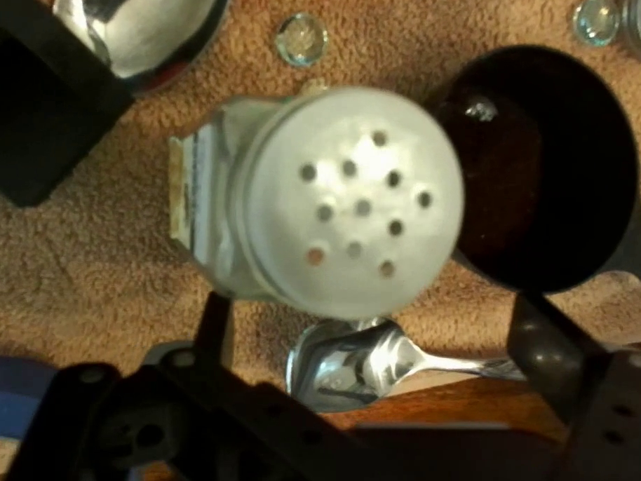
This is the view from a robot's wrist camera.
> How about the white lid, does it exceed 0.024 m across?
yes
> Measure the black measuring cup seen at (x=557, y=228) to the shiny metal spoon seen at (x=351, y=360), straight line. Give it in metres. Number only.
0.104
